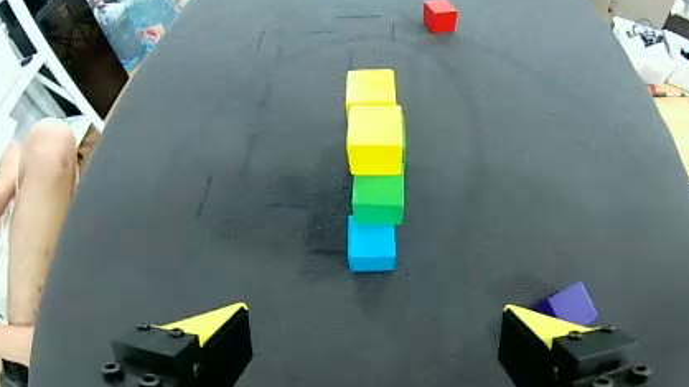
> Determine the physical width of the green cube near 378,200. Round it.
3 cm
